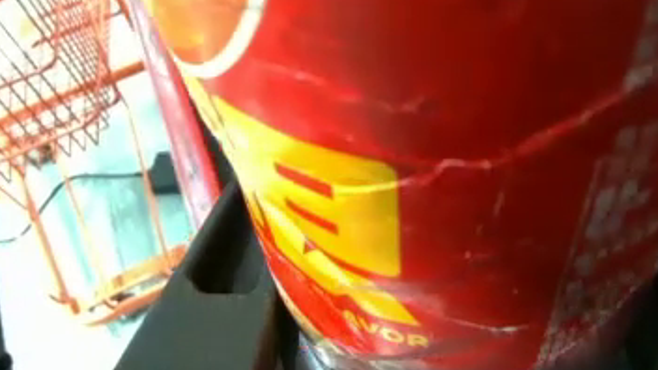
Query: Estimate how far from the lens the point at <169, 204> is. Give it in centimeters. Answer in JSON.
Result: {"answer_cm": 127.9}
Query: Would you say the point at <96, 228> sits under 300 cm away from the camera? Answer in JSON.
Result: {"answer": true}
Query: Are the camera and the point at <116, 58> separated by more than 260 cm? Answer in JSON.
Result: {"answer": false}
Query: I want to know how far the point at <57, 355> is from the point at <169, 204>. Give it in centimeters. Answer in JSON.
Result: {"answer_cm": 32.2}
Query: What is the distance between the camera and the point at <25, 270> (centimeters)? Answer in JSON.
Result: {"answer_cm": 125.4}
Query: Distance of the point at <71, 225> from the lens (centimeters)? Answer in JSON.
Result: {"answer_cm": 129.8}
